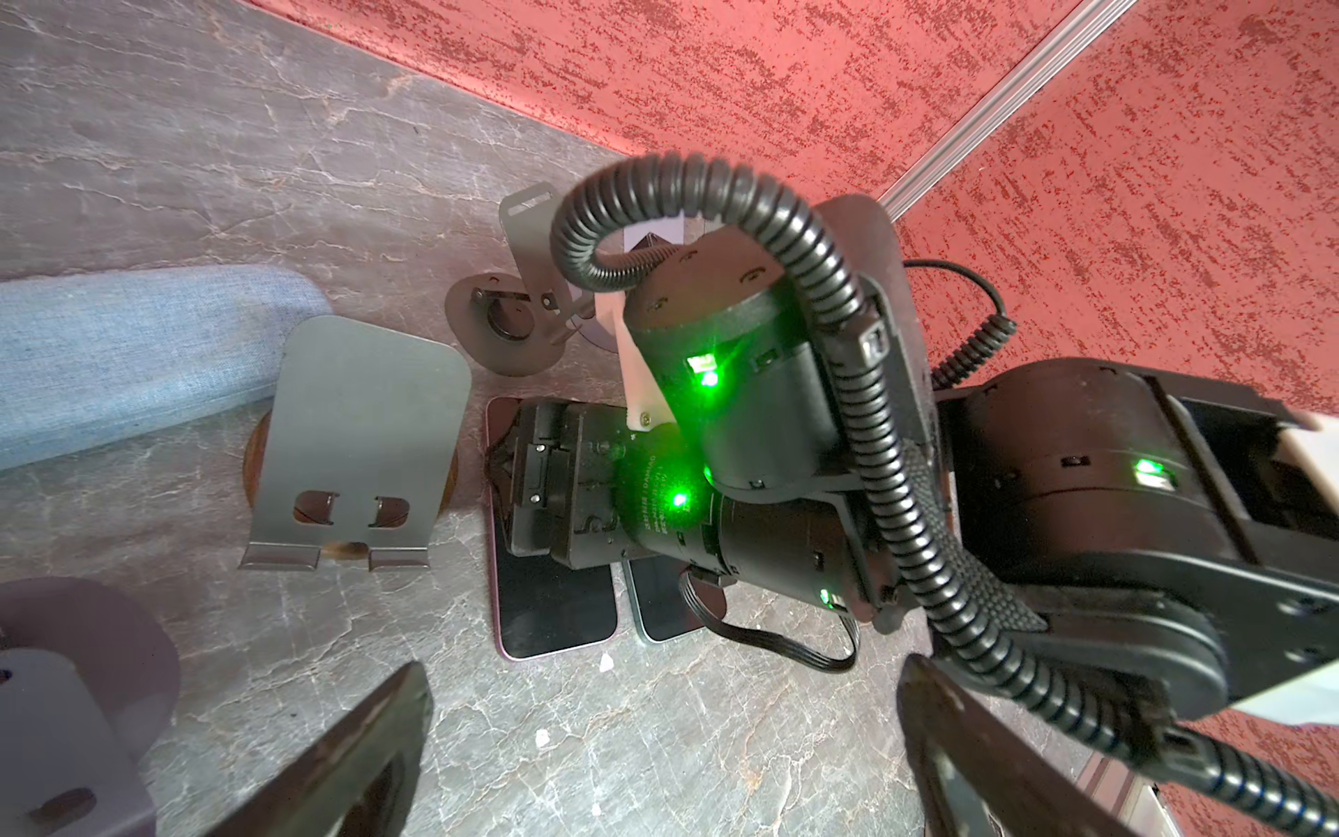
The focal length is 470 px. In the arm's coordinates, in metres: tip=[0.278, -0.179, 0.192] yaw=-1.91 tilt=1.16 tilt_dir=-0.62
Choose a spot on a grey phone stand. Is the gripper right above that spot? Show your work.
Grey phone stand: pixel (354, 434)
Spot straight below the gripper: (451, 739)
Error right in the picture ~ -0.076 m
Error up in the picture ~ 0.096 m
Picture right, in the arm's axes = (cos(yaw), sin(yaw)) = (cos(-1.91), sin(-1.91)) = (-0.333, -0.943)
Picture up, in the arm's axes = (-sin(yaw), cos(yaw)) = (0.943, -0.333)
Move = error right * picture right + error up * picture up = -0.076 * (-0.333, -0.943) + 0.096 * (0.943, -0.333) = (0.116, 0.040) m
Target = tip + move = (0.278, -0.179) + (0.116, 0.040) = (0.394, -0.139) m
Length of the move = sqrt(0.116**2 + 0.040**2) = 0.123 m
Lined up (within 0.02 m)? 0.123 >= 0.02, so no
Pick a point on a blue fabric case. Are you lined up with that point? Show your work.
Blue fabric case: pixel (131, 347)
Spot straight below the gripper: (451, 739)
Error right in the picture ~ -0.165 m
Error up in the picture ~ 0.124 m
Picture right, in the arm's axes = (cos(yaw), sin(yaw)) = (cos(-1.91), sin(-1.91)) = (-0.333, -0.943)
Picture up, in the arm's axes = (-sin(yaw), cos(yaw)) = (0.943, -0.333)
Move = error right * picture right + error up * picture up = -0.165 * (-0.333, -0.943) + 0.124 * (0.943, -0.333) = (0.172, 0.114) m
Target = tip + move = (0.278, -0.179) + (0.172, 0.114) = (0.450, -0.065) m
Length of the move = sqrt(0.172**2 + 0.114**2) = 0.206 m
Lined up (within 0.02 m)? 0.206 >= 0.02, so no
